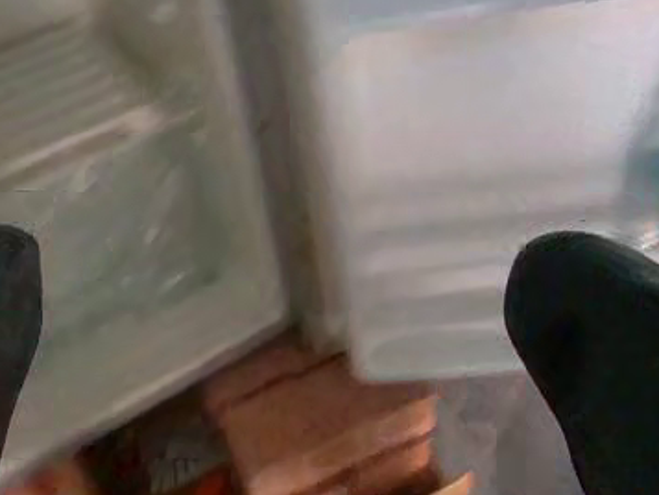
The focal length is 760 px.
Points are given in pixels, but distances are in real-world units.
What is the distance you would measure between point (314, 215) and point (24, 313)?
48.6 centimetres

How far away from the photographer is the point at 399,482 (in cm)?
83.9

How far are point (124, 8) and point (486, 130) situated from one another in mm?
354

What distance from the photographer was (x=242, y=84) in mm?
567

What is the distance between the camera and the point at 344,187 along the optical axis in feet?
1.678

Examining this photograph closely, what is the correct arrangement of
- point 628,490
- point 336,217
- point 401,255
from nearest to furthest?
point 628,490
point 336,217
point 401,255

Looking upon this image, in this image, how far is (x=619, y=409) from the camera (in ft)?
0.272

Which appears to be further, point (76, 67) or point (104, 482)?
point (104, 482)

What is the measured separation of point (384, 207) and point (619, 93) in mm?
193

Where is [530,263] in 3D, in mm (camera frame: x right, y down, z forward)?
(26, 2, 101)

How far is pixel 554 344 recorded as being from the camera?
0.096 m

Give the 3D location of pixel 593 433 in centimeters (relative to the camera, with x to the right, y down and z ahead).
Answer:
(2.9, 2.0, 8.8)

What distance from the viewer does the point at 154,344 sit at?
778 millimetres

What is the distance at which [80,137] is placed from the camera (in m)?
0.623

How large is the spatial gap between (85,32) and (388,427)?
1.668 ft

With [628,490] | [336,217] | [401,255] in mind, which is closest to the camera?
[628,490]

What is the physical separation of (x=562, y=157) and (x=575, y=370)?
21.37 inches

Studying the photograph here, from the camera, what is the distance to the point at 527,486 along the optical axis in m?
0.908

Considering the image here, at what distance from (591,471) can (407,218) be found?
1.847ft

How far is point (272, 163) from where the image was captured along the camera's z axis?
609mm

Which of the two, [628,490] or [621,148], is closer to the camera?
[628,490]

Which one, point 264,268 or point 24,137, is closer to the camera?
point 24,137

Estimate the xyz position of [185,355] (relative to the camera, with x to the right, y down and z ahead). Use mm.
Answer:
(-147, 111, 768)
